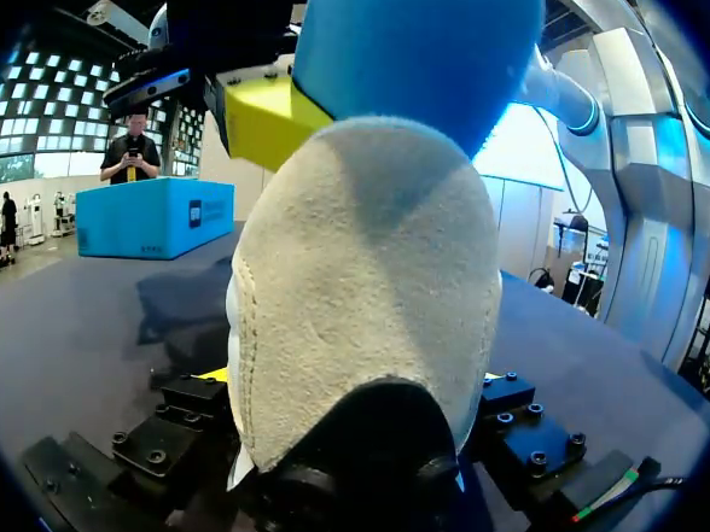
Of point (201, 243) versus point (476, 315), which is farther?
point (201, 243)

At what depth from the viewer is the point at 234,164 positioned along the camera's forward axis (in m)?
2.26

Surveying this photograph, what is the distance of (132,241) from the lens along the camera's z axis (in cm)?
32.9

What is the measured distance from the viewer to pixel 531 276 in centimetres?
222.7

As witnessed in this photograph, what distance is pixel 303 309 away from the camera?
50 mm

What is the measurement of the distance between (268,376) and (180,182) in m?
0.45

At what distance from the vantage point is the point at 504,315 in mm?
259

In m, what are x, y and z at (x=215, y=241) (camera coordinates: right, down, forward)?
(-0.323, -0.056, 0.528)

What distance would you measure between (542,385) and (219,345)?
0.24 m

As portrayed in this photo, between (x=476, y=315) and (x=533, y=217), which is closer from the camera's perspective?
(x=476, y=315)

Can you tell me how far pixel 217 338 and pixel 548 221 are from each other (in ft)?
10.27

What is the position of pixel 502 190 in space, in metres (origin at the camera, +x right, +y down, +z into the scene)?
(1.467, -0.752, 2.146)

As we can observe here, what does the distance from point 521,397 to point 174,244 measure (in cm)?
47.9

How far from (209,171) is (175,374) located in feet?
9.18

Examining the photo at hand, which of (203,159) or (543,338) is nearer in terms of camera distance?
(543,338)

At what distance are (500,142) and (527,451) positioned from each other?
2.07m

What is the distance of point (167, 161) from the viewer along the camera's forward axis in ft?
12.67

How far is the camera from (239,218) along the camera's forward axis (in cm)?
242.5

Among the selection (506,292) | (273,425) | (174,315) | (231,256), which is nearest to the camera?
(273,425)

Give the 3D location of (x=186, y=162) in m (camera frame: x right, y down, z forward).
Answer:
(-3.371, -2.094, 4.004)

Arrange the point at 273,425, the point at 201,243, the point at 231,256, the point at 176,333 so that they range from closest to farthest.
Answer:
the point at 273,425, the point at 176,333, the point at 231,256, the point at 201,243

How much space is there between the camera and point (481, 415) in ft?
0.20

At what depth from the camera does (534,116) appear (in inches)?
52.99
